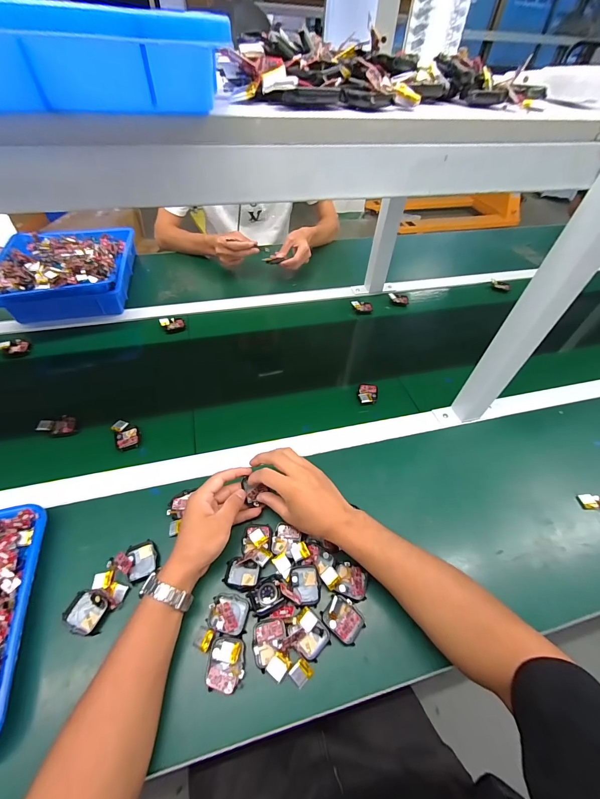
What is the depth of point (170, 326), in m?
0.72
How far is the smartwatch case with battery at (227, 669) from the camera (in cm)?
35.0
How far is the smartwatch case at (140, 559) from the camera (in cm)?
41.3
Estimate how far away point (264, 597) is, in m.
0.39
